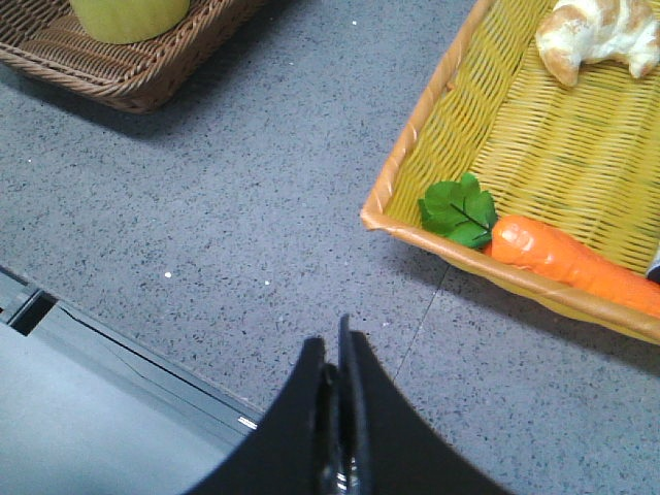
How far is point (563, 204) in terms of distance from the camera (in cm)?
37.1

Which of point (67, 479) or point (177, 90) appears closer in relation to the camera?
point (177, 90)

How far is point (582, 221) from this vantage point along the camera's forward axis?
36.2 centimetres

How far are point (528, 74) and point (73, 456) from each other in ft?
4.00

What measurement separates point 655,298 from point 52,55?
54.0 centimetres

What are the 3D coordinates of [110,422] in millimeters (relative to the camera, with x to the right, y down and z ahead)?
(-506, 437, 1200)

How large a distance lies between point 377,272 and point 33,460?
117.3cm

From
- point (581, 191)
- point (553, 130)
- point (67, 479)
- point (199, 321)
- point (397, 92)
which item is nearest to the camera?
point (199, 321)

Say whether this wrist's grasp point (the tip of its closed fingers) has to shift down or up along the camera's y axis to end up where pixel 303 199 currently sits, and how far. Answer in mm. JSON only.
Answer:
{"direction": "up", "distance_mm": 60}

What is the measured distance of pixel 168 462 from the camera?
1.14m

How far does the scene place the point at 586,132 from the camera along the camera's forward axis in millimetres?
409

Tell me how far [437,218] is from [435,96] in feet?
0.33

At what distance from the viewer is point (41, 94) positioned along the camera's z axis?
487 mm

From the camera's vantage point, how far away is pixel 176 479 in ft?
3.67

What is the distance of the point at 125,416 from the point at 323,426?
4.207 ft

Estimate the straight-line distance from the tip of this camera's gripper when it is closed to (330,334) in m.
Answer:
0.22

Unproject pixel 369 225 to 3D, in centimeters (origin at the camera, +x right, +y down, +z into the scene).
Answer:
(2.5, -0.6, 29.8)

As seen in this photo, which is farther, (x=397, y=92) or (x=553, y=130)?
(x=397, y=92)

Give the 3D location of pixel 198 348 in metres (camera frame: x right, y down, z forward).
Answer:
(-0.085, 0.074, 0.337)

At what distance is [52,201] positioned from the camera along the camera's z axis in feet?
1.36

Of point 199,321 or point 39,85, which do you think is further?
point 39,85

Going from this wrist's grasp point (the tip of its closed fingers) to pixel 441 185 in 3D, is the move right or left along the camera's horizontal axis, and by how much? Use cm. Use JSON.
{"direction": "right", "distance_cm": 6.5}

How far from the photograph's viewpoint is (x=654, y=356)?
1.034 feet

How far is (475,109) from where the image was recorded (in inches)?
15.87

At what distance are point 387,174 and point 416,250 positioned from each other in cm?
7.3

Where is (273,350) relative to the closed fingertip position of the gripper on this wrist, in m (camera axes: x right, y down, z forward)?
(-0.038, 0.043, 0.216)

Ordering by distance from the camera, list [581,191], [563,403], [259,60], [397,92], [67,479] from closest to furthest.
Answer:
[563,403], [581,191], [397,92], [259,60], [67,479]
